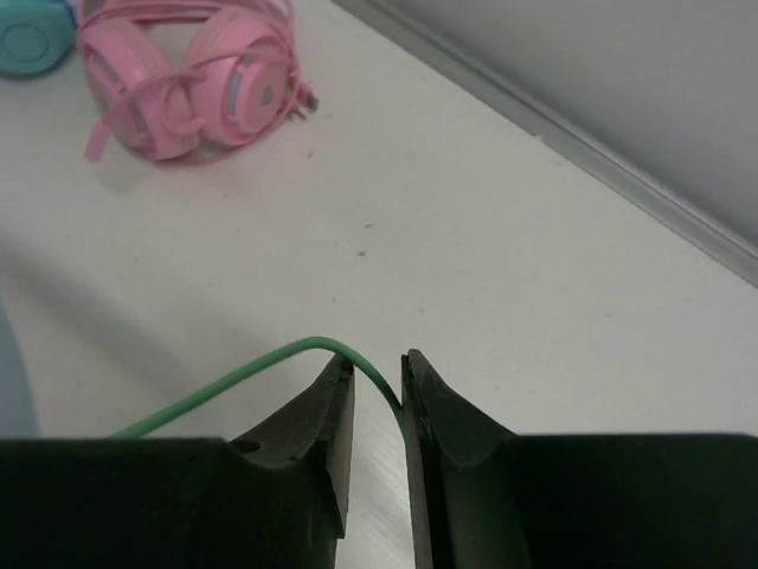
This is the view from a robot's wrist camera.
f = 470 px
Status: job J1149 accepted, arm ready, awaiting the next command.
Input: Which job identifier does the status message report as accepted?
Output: The status message reports that job J1149 has been accepted.
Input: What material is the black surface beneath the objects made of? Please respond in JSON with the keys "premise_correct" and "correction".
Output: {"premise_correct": false, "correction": "The surface is not black; it is pale, close to white, and its material cannot be confirmed from the photograph."}
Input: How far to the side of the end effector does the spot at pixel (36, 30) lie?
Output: To line the gripper up with the spot at pixel (36, 30), it needs to move 286 mm to the left.
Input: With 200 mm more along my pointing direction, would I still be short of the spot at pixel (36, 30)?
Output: Yes
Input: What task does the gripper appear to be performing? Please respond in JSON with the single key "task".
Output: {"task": "handling a thin, flexible green strand, which appears to be held between the jaws"}
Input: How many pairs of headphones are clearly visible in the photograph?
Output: One pair of headphones is clearly visible.
